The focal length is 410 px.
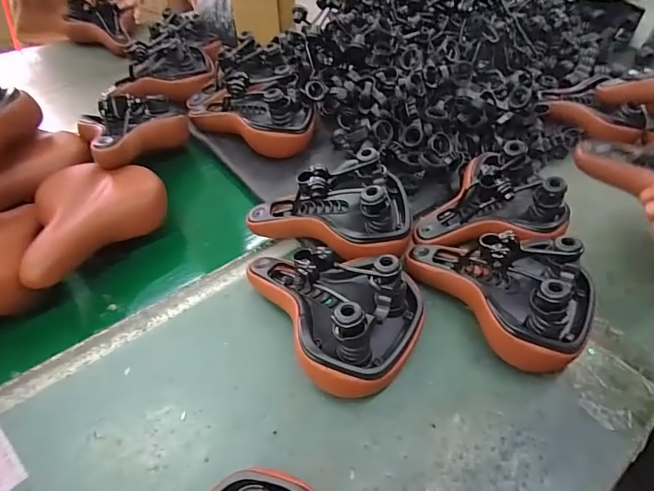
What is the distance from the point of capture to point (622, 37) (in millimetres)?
1202

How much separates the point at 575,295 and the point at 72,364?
682 mm

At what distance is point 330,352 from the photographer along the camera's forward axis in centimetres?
49.3

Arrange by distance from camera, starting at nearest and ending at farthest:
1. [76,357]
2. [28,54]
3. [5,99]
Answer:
1. [76,357]
2. [5,99]
3. [28,54]

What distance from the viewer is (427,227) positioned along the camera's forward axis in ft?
2.141

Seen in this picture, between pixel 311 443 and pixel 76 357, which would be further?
pixel 76 357

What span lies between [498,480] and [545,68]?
1015mm

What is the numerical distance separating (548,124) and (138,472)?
3.242 ft

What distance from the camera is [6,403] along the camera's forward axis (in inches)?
19.98

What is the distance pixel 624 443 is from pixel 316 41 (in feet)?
3.077

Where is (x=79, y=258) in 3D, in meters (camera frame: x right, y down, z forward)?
(-0.343, 0.018, 0.584)

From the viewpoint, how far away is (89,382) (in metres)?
0.530

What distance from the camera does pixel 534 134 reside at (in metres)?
0.841

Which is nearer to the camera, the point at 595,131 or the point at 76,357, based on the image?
the point at 76,357

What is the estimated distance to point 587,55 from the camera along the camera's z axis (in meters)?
1.102

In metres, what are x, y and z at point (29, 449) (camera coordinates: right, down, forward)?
(-0.336, 0.231, 0.472)

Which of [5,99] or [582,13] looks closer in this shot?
[5,99]

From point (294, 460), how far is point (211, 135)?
64.4 cm

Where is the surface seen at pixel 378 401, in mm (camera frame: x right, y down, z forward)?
(63, 194, 508)

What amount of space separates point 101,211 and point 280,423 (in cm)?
39.2

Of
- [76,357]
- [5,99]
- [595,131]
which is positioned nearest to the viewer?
[76,357]

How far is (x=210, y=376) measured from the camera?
53.0 cm

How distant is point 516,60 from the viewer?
1.029 metres
